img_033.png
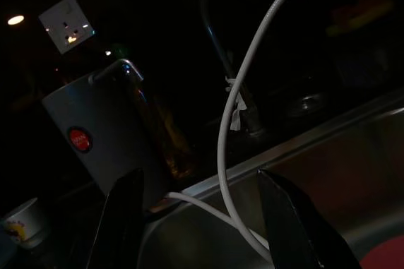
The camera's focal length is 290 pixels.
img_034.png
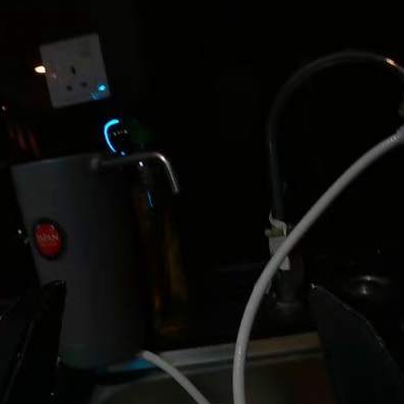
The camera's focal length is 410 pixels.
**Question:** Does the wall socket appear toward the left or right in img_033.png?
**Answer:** Left.

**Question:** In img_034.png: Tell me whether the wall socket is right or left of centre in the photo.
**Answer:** Left.

